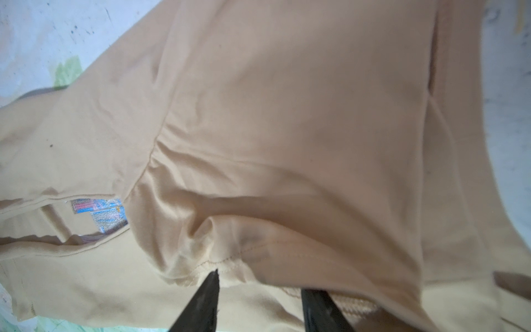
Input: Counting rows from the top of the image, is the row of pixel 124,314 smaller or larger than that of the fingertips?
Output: larger
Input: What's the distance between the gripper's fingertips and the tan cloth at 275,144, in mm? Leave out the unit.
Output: 66
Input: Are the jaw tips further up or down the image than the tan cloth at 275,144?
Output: down
